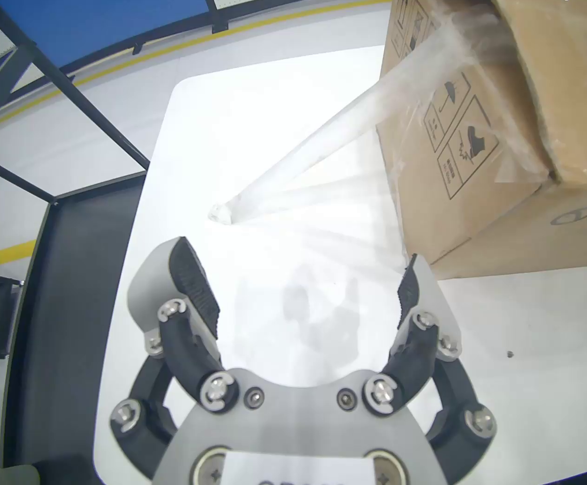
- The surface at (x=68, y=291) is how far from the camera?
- 20.3 inches
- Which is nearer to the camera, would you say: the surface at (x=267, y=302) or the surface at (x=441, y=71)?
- the surface at (x=441, y=71)
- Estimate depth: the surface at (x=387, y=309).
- 8.4 inches
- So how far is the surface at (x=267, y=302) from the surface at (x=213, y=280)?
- 2.7 inches
